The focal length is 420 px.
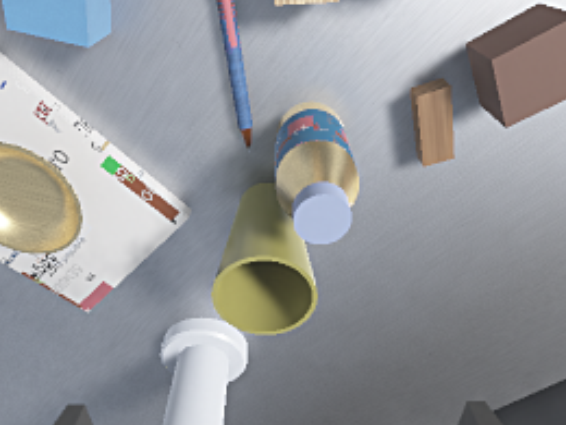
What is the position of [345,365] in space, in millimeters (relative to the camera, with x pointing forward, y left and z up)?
(446, -67, -174)

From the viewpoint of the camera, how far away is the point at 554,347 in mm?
436

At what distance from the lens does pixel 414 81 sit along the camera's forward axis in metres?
0.30

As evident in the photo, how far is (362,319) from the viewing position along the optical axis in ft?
1.35

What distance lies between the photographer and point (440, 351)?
43.7 centimetres

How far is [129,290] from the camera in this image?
0.39m

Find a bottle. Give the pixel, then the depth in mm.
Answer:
(316,173), 228 mm

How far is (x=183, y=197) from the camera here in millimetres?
338

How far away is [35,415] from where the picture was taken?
49.0 centimetres

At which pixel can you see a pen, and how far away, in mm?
[225,3], 266 mm

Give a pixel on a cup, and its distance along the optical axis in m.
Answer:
(264, 284), 0.301 m

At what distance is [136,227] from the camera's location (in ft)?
1.10
